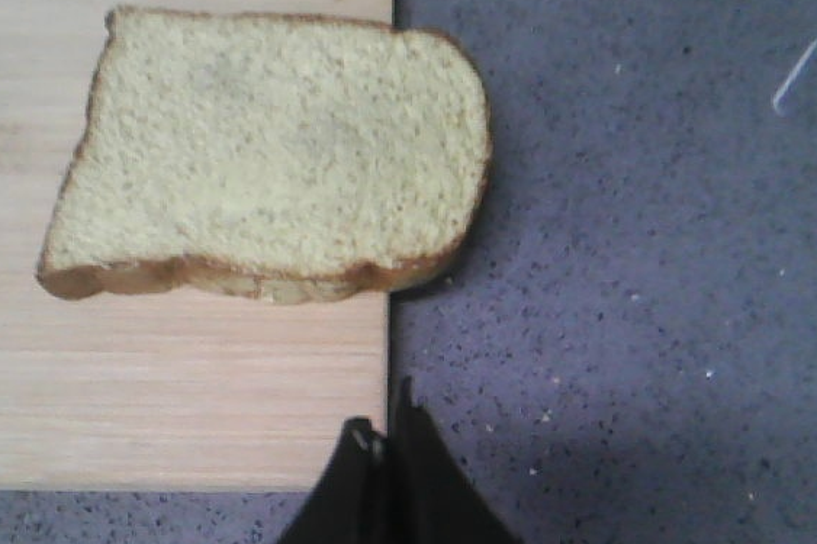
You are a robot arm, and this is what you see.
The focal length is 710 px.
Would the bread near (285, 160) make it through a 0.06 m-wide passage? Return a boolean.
False
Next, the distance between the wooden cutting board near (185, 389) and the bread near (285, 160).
0.082 m.
